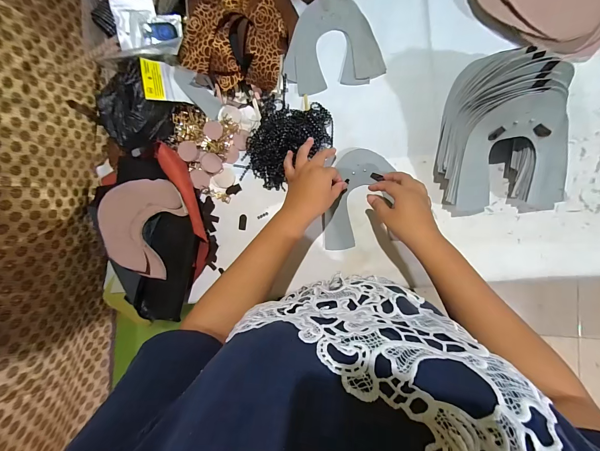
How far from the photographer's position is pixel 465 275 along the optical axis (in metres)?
0.336

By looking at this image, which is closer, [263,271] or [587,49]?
[263,271]

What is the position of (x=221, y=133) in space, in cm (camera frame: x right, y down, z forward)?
(-14.2, -16.7, 49.2)

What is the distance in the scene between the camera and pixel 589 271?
1.338ft

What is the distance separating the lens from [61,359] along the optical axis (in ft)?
1.599

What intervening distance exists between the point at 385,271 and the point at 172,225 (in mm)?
382

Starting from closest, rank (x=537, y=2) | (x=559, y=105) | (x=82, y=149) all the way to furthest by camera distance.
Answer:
(x=559, y=105), (x=537, y=2), (x=82, y=149)

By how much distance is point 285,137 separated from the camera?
45.6cm

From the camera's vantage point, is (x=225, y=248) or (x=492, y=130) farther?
(x=225, y=248)

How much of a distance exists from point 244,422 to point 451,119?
45.3 cm

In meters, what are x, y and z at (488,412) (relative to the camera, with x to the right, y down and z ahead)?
(0.106, 0.105, 0.153)

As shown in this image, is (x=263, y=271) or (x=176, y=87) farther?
(x=176, y=87)

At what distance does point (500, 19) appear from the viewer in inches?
16.87

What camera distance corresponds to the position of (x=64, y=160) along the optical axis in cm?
49.0

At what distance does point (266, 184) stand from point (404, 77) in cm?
30.0

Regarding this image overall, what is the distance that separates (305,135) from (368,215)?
0.171 meters

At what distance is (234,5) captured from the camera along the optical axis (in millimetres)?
437

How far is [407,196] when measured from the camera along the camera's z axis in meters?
0.374

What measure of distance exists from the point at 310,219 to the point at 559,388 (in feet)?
1.050

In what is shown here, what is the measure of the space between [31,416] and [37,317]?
0.158 m

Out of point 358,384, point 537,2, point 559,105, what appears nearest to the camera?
point 358,384

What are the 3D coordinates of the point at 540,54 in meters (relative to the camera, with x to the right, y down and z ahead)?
(0.294, -0.208, 0.332)

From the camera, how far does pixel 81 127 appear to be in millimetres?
522
